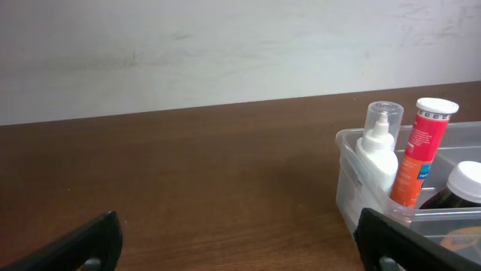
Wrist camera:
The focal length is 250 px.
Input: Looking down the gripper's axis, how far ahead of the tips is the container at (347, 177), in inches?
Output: ~6.4 inches
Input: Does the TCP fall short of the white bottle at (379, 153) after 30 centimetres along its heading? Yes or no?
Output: No
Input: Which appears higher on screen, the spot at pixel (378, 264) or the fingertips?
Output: The fingertips
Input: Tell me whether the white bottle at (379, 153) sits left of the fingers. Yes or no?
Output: No
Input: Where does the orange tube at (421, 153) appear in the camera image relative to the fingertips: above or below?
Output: Above
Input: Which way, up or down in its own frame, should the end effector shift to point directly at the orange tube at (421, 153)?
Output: Down
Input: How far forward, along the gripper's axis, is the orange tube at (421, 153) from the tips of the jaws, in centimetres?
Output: ~16.0 centimetres
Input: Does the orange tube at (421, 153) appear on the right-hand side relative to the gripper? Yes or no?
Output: Yes
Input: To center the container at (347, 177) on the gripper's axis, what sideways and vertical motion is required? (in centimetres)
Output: Right by 12.3 centimetres / down by 9.4 centimetres
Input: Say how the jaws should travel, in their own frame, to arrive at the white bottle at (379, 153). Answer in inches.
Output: Right by 5.5 inches / down by 2.0 inches / forward by 5.5 inches
